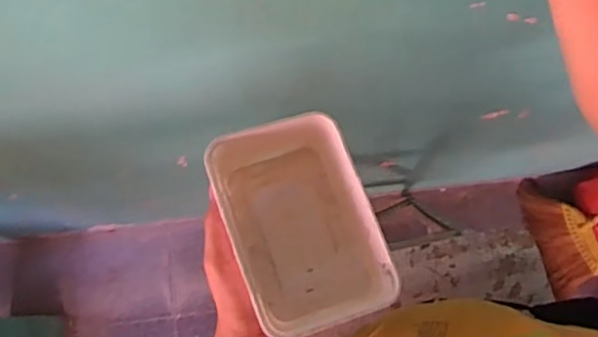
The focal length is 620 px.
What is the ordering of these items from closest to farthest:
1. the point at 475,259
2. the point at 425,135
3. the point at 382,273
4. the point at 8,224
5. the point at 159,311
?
1. the point at 382,273
2. the point at 475,259
3. the point at 425,135
4. the point at 8,224
5. the point at 159,311

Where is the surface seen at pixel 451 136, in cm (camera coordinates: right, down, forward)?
(37.2, -7.8, 149.2)

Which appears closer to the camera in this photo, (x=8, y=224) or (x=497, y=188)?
(x=8, y=224)

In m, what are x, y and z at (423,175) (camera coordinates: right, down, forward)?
(0.354, 0.019, 1.743)

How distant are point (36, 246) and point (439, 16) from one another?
1.609 metres

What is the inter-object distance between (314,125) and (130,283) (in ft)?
5.793

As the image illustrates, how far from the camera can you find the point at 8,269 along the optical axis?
6.695 ft

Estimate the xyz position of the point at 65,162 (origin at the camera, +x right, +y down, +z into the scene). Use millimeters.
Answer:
(-531, -14, 1429)

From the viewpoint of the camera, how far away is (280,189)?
0.537m

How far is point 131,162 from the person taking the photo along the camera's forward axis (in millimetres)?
1597

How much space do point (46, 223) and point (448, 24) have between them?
132.3 cm

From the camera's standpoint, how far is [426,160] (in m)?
1.649

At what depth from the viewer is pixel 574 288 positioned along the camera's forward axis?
1895mm

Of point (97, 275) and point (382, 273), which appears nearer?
point (382, 273)

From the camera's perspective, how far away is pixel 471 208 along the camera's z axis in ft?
6.546

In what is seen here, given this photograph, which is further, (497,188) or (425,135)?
(497,188)

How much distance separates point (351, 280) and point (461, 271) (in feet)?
0.764

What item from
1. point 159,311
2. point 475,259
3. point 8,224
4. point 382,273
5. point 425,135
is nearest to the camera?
point 382,273

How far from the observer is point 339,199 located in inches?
20.95

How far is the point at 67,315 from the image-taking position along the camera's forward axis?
2.059m

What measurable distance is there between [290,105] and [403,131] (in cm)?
39.9

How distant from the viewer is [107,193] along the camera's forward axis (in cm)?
167.6

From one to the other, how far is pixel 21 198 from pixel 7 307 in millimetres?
736
